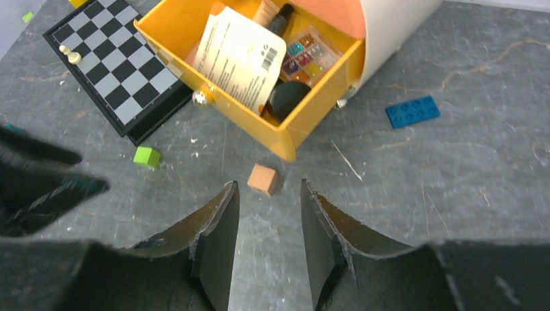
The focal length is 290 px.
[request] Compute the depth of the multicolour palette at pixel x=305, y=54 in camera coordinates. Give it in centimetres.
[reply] 34.2 centimeters.
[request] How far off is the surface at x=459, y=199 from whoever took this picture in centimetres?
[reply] 36.1 centimeters.
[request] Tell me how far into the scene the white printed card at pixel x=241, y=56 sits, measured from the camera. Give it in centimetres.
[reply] 31.3 centimeters.
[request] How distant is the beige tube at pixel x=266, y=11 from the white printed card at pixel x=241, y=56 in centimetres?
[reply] 9.8 centimeters.
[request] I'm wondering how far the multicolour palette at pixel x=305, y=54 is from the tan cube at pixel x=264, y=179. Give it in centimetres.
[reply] 16.2 centimeters.
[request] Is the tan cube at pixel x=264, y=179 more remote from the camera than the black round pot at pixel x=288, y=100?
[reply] Yes.
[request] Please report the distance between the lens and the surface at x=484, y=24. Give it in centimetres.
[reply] 44.3 centimeters.
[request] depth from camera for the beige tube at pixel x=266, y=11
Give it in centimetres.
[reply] 36.9 centimeters.
